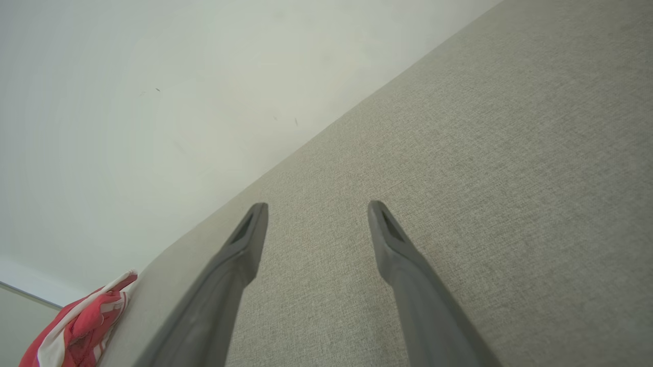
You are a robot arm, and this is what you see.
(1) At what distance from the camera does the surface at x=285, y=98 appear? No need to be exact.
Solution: 56 centimetres
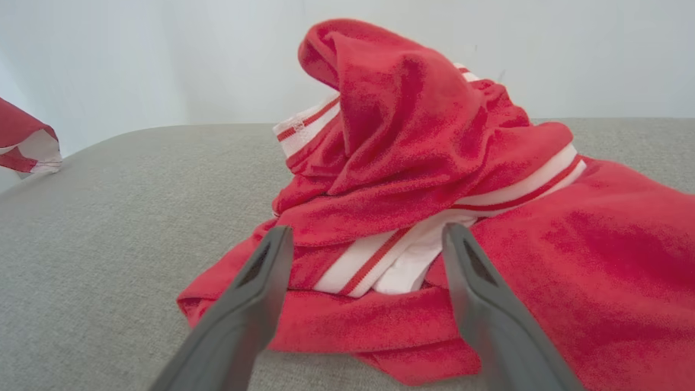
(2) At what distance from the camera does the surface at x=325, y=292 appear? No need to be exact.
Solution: 16 centimetres
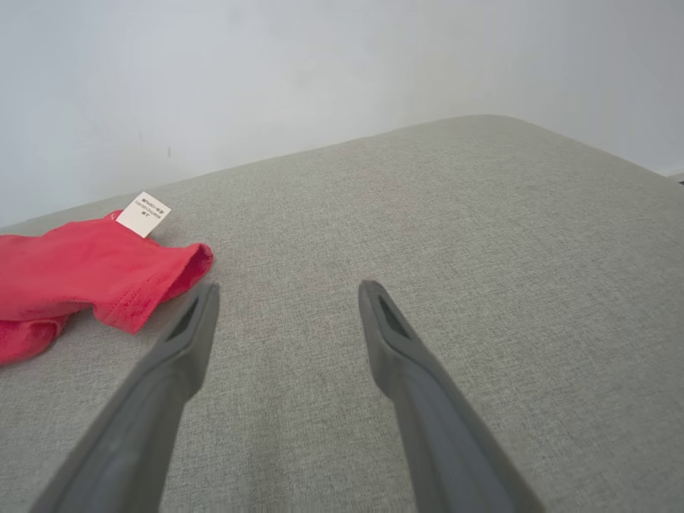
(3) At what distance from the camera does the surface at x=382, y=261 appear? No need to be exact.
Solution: 23 centimetres
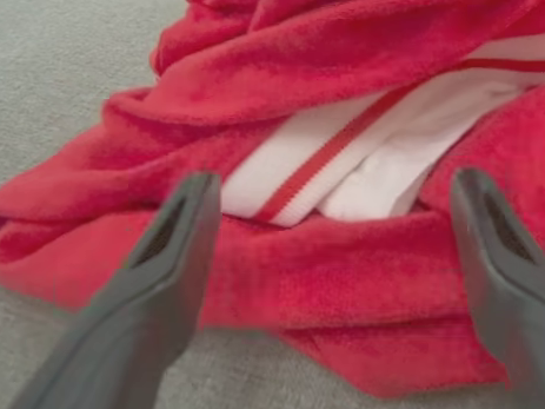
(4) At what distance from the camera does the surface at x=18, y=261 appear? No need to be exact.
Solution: 15 centimetres
